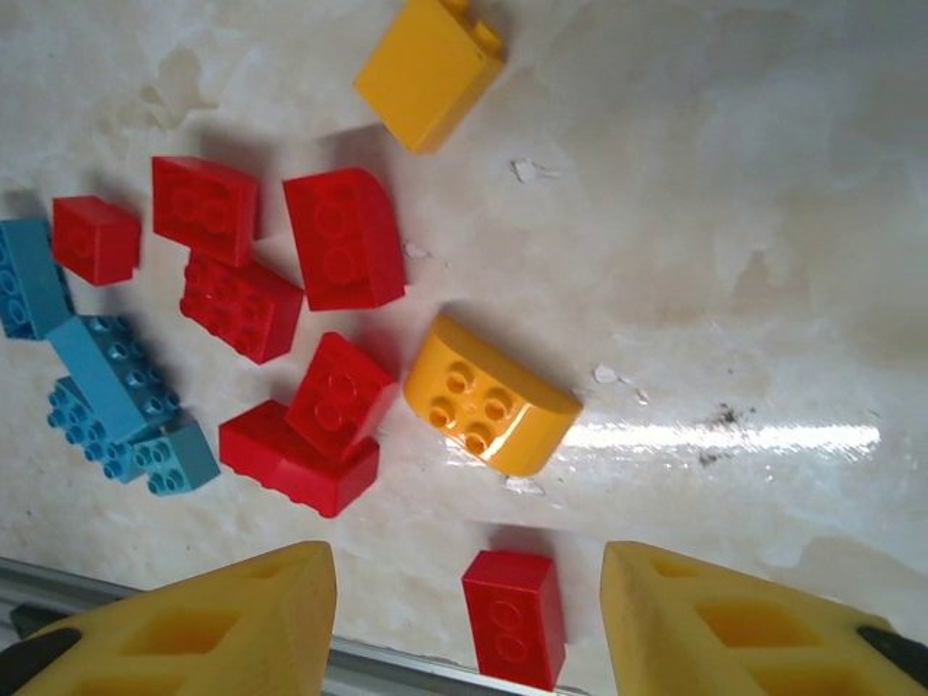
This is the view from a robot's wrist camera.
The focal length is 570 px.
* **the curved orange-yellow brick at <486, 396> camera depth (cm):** 19.5
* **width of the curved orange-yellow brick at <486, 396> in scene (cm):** 3.6
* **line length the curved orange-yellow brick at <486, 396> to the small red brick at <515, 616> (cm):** 8.9
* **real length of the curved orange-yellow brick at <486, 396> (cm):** 5.9
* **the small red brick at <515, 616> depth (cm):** 21.7
